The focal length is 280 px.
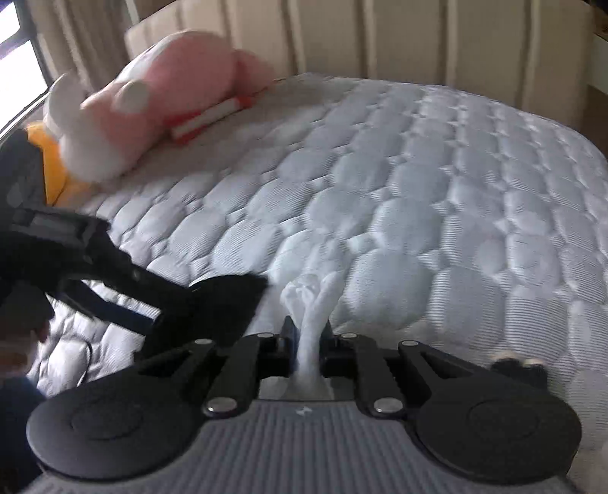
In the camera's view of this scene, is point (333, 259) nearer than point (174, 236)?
Yes

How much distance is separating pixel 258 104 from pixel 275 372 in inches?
21.27

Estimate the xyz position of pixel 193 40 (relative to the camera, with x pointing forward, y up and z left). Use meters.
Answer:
(0.369, 0.389, 0.201)

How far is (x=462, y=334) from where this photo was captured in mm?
190

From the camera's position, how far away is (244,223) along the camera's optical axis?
301mm

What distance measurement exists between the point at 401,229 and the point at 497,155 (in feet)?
0.714

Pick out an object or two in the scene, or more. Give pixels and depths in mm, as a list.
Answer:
- padded headboard (380, 38): 473 mm

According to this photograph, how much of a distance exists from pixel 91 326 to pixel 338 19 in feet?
2.410

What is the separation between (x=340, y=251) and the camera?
0.846 feet

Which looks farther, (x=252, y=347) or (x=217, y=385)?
(x=252, y=347)

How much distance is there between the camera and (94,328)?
0.246 m

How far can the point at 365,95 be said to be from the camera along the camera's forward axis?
1.519 feet

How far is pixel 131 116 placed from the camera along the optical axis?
35.4 centimetres

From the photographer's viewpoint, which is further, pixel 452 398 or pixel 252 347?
pixel 252 347

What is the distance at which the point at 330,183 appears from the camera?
0.319 metres

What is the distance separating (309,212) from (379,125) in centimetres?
20.8

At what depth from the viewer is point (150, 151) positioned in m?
0.463

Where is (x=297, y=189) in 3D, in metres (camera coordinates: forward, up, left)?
(0.321, 0.078, 0.008)
